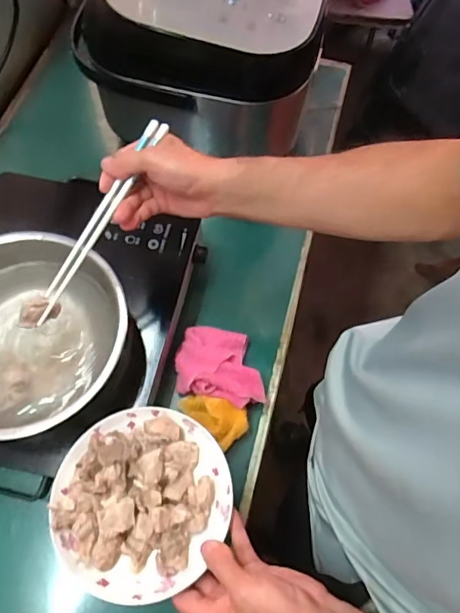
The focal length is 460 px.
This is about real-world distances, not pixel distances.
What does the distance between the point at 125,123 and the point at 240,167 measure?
358mm

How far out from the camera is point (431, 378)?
0.302m

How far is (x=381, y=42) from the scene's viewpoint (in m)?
2.374

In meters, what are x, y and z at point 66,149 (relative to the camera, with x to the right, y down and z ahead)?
(-0.281, -0.271, 0.796)

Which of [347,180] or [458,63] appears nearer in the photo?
[347,180]

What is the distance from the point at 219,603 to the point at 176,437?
0.155 metres

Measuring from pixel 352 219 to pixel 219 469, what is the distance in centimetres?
28.6

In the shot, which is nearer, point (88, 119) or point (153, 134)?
point (153, 134)

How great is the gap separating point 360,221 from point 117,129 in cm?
47.3

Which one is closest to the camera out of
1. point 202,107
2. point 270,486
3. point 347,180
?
point 347,180

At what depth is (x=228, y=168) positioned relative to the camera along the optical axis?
0.445 m

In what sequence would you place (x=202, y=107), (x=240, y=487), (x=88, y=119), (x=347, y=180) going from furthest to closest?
1. (x=88, y=119)
2. (x=202, y=107)
3. (x=240, y=487)
4. (x=347, y=180)

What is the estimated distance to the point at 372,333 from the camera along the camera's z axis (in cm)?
50.9

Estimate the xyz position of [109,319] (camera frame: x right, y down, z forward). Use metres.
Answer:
(-0.155, 0.017, 0.592)

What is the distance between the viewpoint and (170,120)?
665 mm

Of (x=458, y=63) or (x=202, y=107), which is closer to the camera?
(x=202, y=107)

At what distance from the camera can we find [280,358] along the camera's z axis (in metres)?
0.656

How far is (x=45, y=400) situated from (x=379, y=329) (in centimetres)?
38.0

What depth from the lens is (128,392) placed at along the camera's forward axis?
26.27 inches

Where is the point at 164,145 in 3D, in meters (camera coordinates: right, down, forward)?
(-0.063, -0.155, 0.446)

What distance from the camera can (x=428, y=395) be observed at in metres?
0.302

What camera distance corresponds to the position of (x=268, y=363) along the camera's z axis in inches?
49.60

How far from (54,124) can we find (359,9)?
5.133 feet
